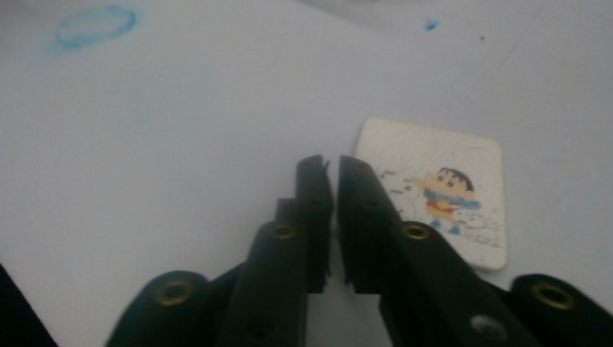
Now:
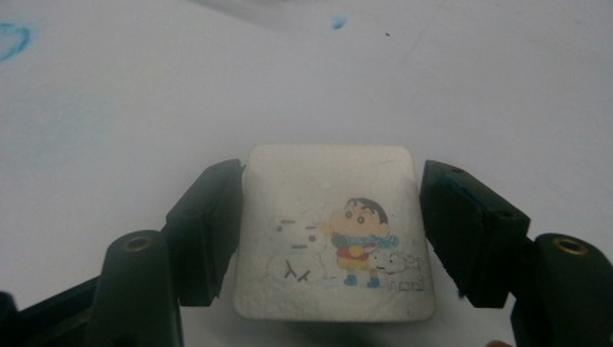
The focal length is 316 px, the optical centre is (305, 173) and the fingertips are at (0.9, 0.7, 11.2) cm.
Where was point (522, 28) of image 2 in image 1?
out of view
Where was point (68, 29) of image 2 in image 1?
[170, 14]
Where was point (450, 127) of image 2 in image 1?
[549, 128]
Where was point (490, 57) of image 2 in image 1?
[593, 64]
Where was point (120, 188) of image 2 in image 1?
[220, 158]
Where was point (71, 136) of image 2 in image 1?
[174, 107]
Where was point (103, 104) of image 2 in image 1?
[204, 81]
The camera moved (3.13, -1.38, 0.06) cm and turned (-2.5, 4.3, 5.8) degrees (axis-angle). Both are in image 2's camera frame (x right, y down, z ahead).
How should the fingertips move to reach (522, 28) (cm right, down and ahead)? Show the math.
In image 1: out of view, so can't triangulate
Estimated depth: about 18.2 cm
Right of the camera: about 12.7 cm
Down from the camera: about -8.5 cm
From the fingertips = (right, down, depth) - fingertips = (12.7, -8.5, 18.2) - (0.9, 0.7, 11.2) = (11.8, -9.2, 7.0) cm
Is that point where the fingertips would close? no
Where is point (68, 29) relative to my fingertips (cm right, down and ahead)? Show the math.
In image 1: (170, 14)
Lens distortion: small
Without the rotation = (170, 14) rotated by (2.5, -4.3, -5.8) degrees = (120, 7)
Parallax in x = 120 - 68 = 52 px
Pixels from centre = 120 - 305 = -185 px
Depth = (focal length * move right - pixels from centre * move ahead) / parallax = (316 * 3.13 - (-185) * 0.06) / 52 = (989.08 - (-11.1)) / 52 = 1000.18 / 52 = 19.2 cm
Right of the camera: about -14.6 cm
Down from the camera: about -8.8 cm
From the fingertips = (right, down, depth) - fingertips = (-14.6, -8.8, 19.2) - (0.9, 0.7, 11.2) = (-15.5, -9.5, 8.0) cm
Is that point where the fingertips would close? no
